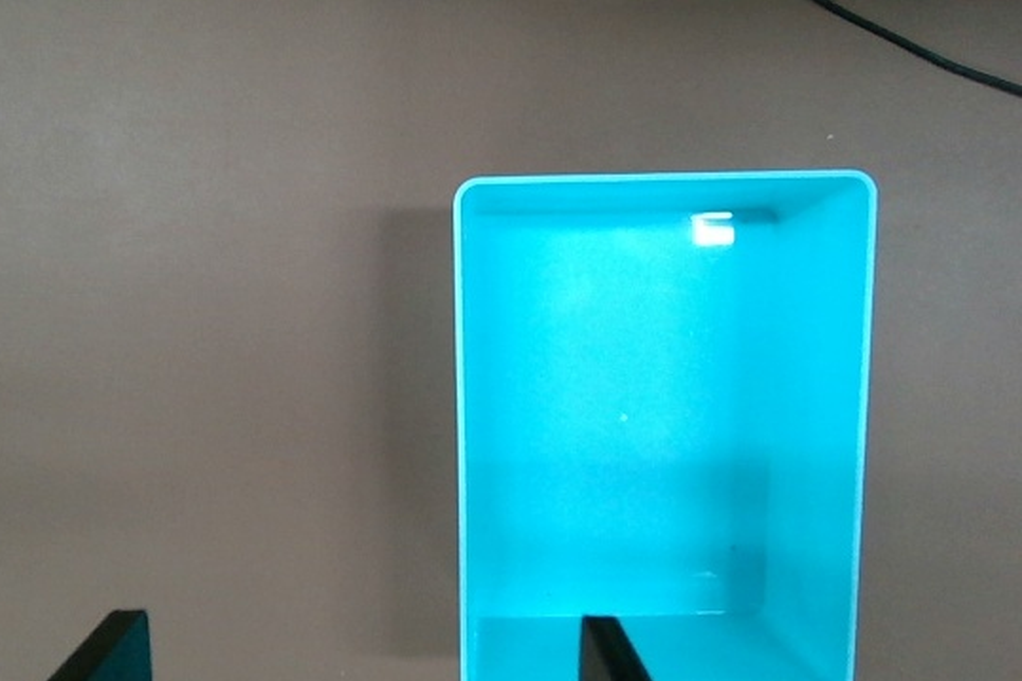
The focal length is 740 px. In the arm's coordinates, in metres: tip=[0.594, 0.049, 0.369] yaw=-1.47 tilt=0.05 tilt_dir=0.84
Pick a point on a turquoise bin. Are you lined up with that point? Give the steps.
Turquoise bin: at (666, 329)
Going straight down, the gripper lands at: (417, 406)
Error right in the image ≈ 0.178 m
Error up in the image ≈ 0.054 m
Image right, in the arm's axes = (cos(yaw), sin(yaw)) = (cos(-1.47), sin(-1.47)) = (0.101, -0.995)
Image up, in the arm's axes = (-sin(yaw), cos(yaw)) = (0.995, 0.101)
Move = error right · image right + error up · image up = 0.178 · (0.101, -0.995) + 0.054 · (0.995, 0.101) = (0.072, -0.172) m
Goal = tip + move = (0.594, 0.049) + (0.072, -0.172) = (0.666, -0.123) m
Length of the move = √(0.072² + (-0.172)²) = 0.186 m
Lined up (within 0.02 m)? 0.186 ≥ 0.02, so no
